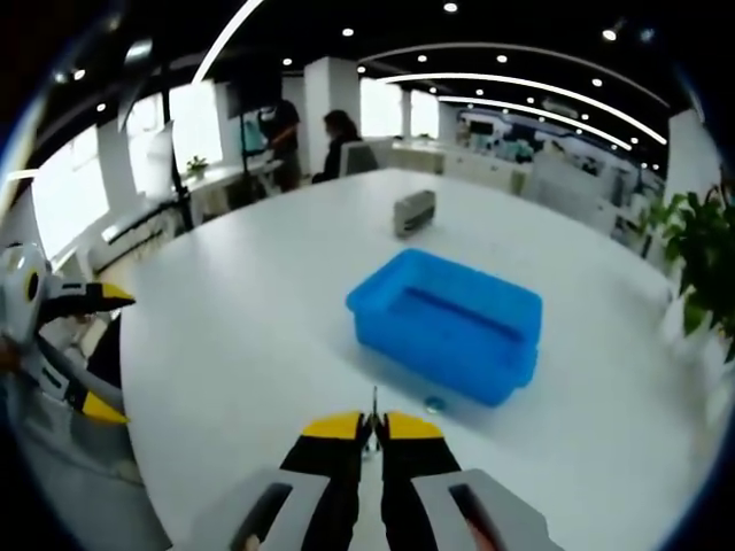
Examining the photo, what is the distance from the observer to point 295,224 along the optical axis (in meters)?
0.50

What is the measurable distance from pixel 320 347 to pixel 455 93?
22.114 feet

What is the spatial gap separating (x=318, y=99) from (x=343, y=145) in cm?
287.8

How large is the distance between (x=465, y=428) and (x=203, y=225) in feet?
2.49

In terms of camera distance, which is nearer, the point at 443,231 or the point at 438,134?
the point at 443,231

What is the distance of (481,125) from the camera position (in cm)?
385.4

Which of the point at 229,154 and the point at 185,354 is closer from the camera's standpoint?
the point at 185,354

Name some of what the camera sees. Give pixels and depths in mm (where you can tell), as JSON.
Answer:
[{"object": "blue container", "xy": [448, 316], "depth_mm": 267}, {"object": "white table", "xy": [231, 346], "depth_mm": 235}, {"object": "tweezers", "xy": [373, 404]}]

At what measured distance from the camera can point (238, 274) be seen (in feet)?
1.14

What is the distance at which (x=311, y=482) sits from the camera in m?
0.05

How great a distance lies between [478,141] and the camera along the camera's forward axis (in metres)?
4.13

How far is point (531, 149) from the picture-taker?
370.6 centimetres

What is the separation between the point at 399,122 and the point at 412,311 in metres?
6.18

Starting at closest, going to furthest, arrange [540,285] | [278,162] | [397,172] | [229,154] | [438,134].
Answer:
[540,285] → [397,172] → [278,162] → [229,154] → [438,134]

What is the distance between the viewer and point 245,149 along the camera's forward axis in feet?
4.50

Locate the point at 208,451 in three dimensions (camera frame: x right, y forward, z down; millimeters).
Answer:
(-137, 138, 134)

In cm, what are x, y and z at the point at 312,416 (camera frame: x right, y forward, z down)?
(-4.7, 17.8, 10.1)

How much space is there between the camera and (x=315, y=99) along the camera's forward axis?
3041 millimetres
